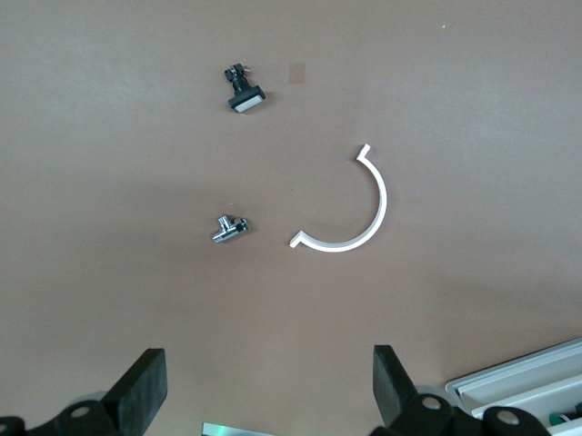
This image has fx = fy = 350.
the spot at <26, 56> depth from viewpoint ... 54.9 cm
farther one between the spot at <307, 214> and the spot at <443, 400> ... the spot at <307, 214>
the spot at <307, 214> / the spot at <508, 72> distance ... 35.3 cm
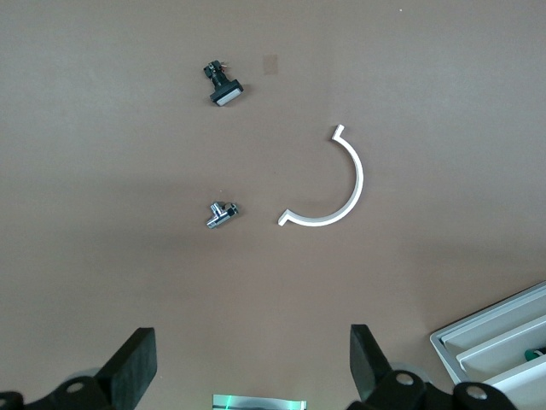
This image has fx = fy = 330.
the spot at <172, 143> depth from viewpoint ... 56.4 cm
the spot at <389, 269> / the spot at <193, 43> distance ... 51.0 cm
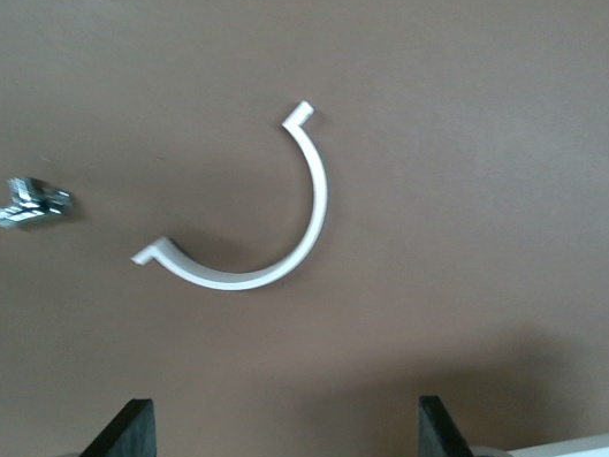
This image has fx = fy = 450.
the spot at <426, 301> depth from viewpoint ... 38.9 cm
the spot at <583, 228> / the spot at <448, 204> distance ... 11.6 cm
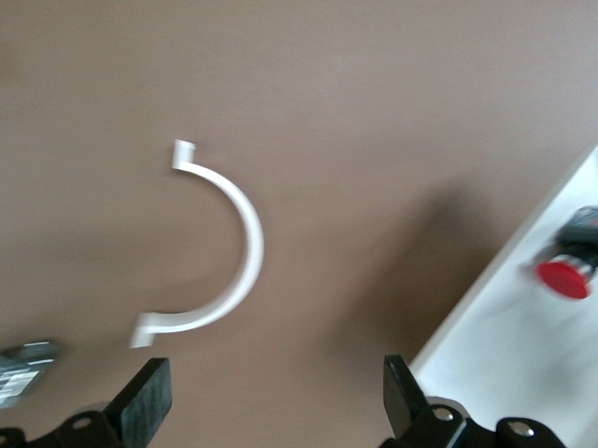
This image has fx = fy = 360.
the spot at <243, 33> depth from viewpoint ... 33.3 cm
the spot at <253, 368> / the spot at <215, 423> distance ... 7.4 cm
